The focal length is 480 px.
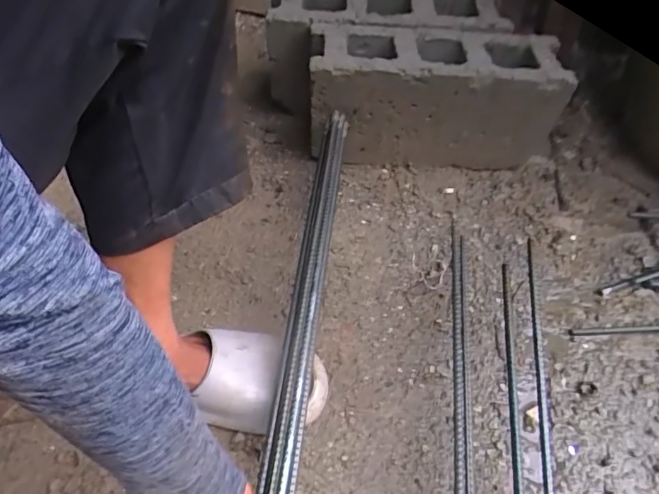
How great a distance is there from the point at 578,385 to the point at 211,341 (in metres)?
0.468

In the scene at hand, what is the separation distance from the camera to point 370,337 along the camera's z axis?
659mm

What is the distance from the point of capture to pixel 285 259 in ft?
2.395

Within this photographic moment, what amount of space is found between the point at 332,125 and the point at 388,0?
0.214 m

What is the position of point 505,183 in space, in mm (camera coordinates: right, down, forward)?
(297, -107, 818)

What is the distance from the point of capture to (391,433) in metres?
0.593

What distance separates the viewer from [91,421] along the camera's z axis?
295 mm

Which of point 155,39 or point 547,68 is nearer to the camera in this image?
point 155,39

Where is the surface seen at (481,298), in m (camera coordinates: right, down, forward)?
(0.217, 0.073, 0.690)

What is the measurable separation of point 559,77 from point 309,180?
1.299ft

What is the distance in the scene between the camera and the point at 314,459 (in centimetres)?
57.1

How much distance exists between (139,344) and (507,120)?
2.038 ft

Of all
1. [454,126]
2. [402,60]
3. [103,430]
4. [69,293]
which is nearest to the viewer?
[69,293]

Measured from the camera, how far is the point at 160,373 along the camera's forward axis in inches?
12.64

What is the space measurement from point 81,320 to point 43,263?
0.039m

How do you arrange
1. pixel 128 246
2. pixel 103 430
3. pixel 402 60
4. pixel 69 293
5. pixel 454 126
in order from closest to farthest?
pixel 69 293
pixel 103 430
pixel 128 246
pixel 402 60
pixel 454 126

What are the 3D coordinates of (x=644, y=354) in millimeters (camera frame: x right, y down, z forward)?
(419, 143, 644)

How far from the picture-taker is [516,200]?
79.7 cm

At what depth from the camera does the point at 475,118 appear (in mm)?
728

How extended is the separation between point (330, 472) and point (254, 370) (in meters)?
0.148

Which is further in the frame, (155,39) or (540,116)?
(540,116)

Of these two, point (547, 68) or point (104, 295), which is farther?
point (547, 68)

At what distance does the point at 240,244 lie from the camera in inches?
29.37
